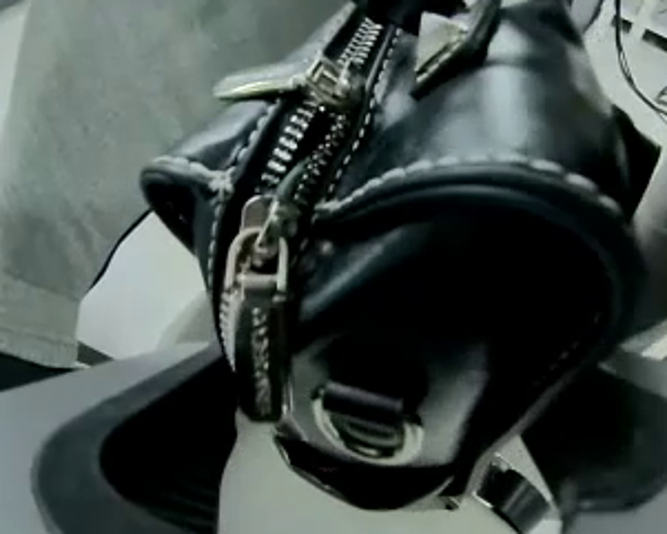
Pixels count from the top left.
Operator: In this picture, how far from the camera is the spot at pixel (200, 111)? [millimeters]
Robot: 289
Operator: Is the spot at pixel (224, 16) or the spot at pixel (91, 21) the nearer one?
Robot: spot at pixel (91, 21)
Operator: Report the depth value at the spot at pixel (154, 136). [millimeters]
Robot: 270
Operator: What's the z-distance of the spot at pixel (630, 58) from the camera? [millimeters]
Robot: 1570
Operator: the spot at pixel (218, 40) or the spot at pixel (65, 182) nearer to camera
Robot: spot at pixel (65, 182)
